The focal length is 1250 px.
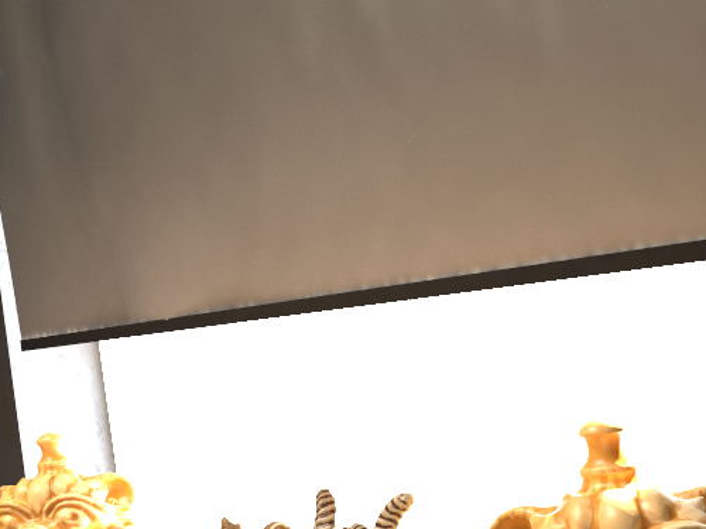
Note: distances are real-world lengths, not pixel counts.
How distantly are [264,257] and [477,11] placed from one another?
0.72 metres

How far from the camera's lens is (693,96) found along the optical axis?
1785mm

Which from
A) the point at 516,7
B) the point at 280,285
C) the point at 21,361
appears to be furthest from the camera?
the point at 21,361

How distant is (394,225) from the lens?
88.0 inches

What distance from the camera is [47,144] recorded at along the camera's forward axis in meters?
3.07

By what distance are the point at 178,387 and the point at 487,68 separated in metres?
2.43

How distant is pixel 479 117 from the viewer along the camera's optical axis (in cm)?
207

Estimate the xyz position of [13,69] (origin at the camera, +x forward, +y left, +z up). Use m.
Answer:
(3.17, 0.88, 0.51)

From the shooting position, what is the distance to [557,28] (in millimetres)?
1931

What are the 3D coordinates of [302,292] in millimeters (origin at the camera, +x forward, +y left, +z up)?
(2438, 98, -54)

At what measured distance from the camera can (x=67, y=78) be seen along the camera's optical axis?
2.96 metres

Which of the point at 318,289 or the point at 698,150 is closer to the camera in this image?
the point at 698,150

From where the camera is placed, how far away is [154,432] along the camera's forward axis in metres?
4.12

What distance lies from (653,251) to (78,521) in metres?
0.95

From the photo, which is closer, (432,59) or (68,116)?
(432,59)

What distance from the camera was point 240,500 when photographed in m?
4.33

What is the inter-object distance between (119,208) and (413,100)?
0.93 metres

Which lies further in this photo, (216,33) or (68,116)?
(68,116)

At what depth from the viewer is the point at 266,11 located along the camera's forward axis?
2.43m

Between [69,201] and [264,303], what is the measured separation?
755 millimetres

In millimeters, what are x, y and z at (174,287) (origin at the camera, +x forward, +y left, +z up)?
(2729, 392, -49)

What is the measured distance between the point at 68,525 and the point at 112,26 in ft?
4.26

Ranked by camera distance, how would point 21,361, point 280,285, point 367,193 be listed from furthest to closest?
1. point 21,361
2. point 280,285
3. point 367,193
